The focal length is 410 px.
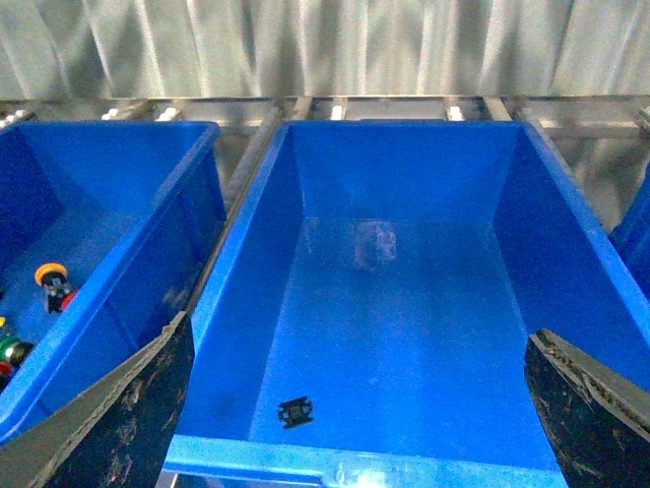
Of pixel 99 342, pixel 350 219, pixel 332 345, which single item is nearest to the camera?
pixel 99 342

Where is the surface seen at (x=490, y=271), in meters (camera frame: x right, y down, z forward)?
(0.245, 0.034, 0.601)

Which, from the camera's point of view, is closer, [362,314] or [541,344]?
[541,344]

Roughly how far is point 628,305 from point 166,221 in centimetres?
47.0

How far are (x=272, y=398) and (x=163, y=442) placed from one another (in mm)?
388

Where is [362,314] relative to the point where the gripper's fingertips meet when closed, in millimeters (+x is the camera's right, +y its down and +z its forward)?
(42, 66, 447)

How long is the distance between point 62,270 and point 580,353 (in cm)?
69.4

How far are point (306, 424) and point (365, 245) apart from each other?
31.4 cm

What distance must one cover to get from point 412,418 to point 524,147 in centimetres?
40.4

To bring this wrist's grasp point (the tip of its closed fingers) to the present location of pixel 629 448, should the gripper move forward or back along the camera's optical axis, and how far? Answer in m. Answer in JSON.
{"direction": "back", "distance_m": 0.031}

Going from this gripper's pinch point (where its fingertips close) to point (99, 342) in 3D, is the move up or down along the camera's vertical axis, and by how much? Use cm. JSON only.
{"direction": "down", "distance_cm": 6.2}

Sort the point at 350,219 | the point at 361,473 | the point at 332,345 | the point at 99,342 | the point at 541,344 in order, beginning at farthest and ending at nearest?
the point at 350,219
the point at 332,345
the point at 99,342
the point at 361,473
the point at 541,344

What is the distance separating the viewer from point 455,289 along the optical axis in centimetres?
57.6

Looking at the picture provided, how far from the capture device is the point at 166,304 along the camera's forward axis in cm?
48.9

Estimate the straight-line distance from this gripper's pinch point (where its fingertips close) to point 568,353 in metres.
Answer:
0.046

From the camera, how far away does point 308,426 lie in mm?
424

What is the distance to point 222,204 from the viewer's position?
0.651 metres

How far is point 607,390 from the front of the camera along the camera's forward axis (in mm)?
73

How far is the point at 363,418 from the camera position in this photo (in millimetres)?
431

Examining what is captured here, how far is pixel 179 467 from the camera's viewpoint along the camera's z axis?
0.740 feet

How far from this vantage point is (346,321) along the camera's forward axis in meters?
0.539

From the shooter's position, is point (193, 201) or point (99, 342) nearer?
point (99, 342)

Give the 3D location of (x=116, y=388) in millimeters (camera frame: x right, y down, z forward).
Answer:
(-38, 25, 73)

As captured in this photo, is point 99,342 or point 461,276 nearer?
point 99,342

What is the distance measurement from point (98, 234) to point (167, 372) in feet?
2.412

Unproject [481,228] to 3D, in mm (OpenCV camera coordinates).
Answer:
(265, -35, 684)

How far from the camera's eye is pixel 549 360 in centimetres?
8.7
